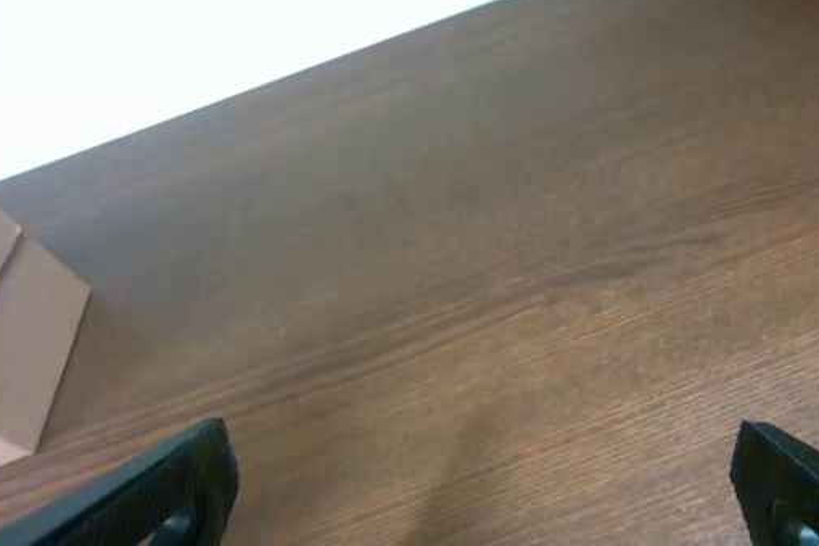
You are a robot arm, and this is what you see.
Is 20 centimeters more than the distance from the fingertips to the tan cardboard container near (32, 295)? Answer: No
